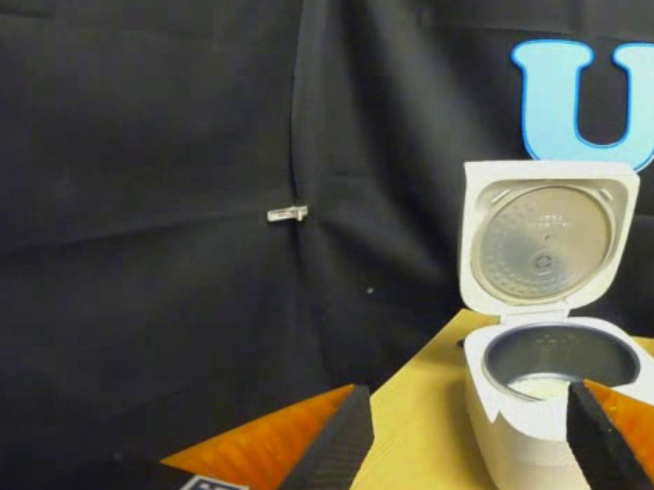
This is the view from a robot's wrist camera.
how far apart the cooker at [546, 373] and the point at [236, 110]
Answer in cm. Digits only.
81.7
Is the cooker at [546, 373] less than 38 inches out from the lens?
yep
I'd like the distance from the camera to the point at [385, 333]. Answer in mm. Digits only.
1190
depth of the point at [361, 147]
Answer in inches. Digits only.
40.8
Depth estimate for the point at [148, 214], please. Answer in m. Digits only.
0.806
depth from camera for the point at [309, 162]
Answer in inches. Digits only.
42.4
